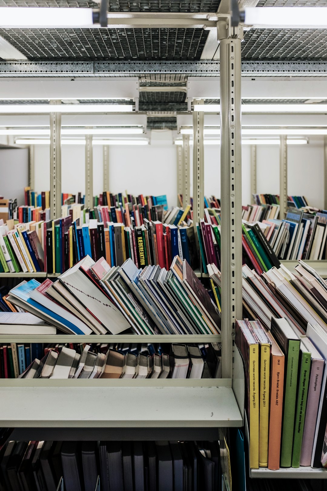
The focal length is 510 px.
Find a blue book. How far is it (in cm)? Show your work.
Pixel: (27, 299)
Endpoints: (19, 285), (83, 333)
Apparent size = √((83 − 19)² + (333 − 285)²) = 80 px
Actual size ≈ 20.8 cm
Depth = focal length × actual size ÷ apparent size = 510 × 20.8 ÷ 80 = 132.6 cm
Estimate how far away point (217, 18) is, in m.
1.232
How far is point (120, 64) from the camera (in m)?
1.925
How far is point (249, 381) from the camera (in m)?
1.086
